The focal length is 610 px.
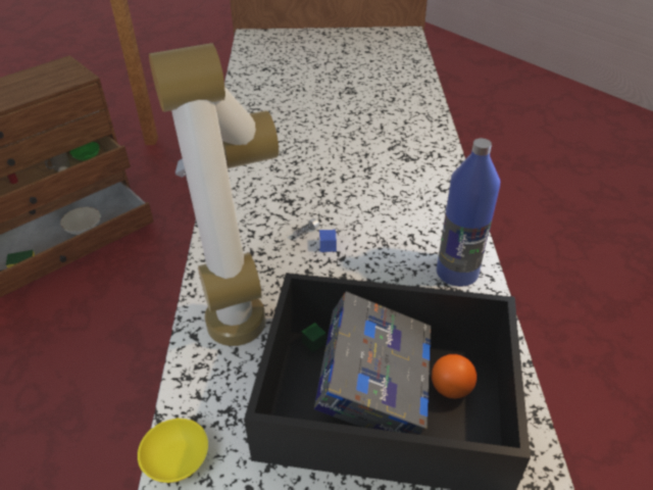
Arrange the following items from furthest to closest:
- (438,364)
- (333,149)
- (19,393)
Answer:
1. (19,393)
2. (333,149)
3. (438,364)

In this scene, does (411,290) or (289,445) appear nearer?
(289,445)

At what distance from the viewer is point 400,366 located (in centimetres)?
99.3

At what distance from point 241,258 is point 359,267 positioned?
310mm

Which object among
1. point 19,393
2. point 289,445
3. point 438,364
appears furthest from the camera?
point 19,393

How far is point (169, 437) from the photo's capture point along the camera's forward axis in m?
0.978

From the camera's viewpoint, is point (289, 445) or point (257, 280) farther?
point (257, 280)

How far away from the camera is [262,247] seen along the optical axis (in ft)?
4.329

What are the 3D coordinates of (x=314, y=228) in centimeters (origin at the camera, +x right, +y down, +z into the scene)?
(-2.6, -3.7, 134.8)

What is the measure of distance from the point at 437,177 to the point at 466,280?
37.1 centimetres

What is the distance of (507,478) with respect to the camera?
2.862 ft

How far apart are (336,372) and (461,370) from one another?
212mm

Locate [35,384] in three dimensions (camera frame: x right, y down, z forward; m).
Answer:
(-0.994, 0.475, 2.086)

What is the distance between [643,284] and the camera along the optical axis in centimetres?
241.5

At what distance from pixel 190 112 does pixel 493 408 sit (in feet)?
2.231

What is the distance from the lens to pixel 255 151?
104.9 cm

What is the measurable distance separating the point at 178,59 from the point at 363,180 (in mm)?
703

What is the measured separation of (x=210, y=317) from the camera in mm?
1127

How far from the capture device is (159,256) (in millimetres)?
2550

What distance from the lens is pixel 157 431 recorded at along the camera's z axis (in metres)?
0.971

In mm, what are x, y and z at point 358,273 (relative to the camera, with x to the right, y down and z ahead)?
(66, 58, 1260)

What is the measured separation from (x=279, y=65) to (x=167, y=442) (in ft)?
4.336
